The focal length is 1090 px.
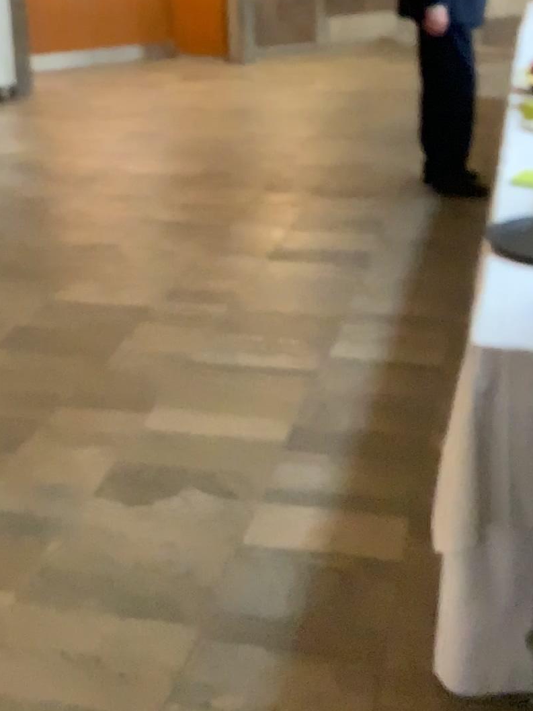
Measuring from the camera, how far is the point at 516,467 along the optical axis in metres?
2.10

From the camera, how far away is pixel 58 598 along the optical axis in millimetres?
2559

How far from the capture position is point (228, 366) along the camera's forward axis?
374 centimetres

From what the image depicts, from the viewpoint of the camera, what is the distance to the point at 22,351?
389cm

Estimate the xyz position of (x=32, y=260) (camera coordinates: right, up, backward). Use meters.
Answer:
(-1.04, 0.42, -4.81)

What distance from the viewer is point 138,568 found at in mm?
2663

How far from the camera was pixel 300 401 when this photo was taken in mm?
3465

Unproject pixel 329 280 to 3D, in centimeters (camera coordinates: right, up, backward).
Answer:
(26, 31, -448)

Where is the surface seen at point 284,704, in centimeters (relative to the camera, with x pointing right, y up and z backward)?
(3, -68, -222)

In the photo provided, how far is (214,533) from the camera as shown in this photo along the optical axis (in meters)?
2.79

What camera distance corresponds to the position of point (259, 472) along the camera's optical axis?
10.1 ft

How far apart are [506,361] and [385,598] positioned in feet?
2.49

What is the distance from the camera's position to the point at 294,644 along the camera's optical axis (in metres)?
2.39
